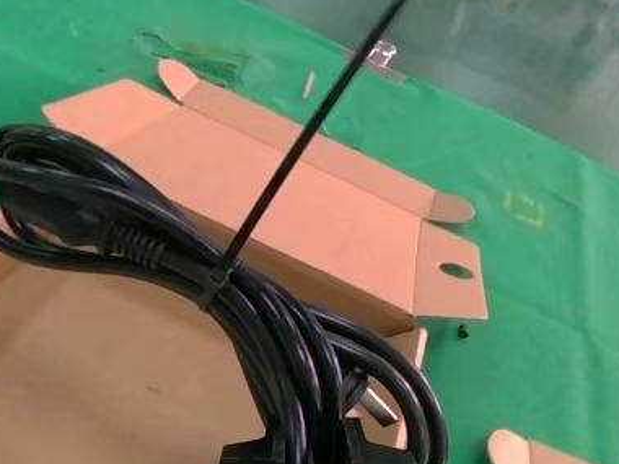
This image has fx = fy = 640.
How far away does pixel column 140, row 411 sit from the point where this was shot (centimetres)? Round it. Don't use digits.

Thirty-five centimetres.

Where along the depth axis is pixel column 33, row 381, counting from the camera (centimetres)? Round it. Don't use digits.

Thirty-four centimetres.

between pixel column 175, row 152 and pixel column 368, row 129 which is further from camera

Pixel column 368, row 129.

Is pixel column 553, row 64 at a shallower depth than pixel column 215, row 132? Write 1 for yes and 0 for no.

0

